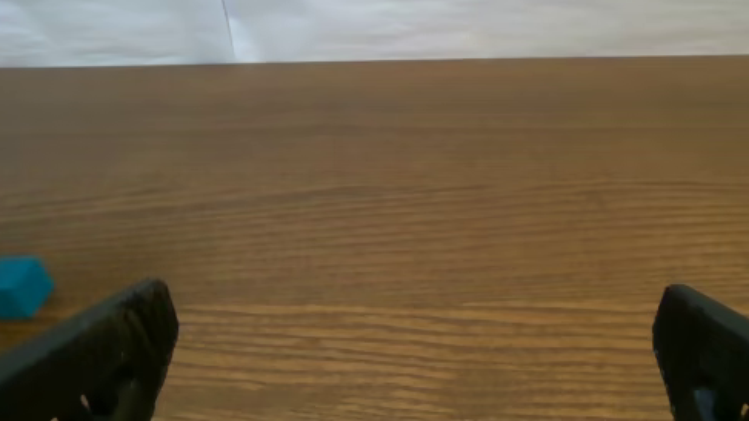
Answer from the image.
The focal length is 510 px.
how far do the fingers have to go forward to get to the blue cube at (11, 288)
Measure in cm. Round it.
approximately 15 cm
The blue cube at (11, 288), relative to the gripper: left side or right side?
left
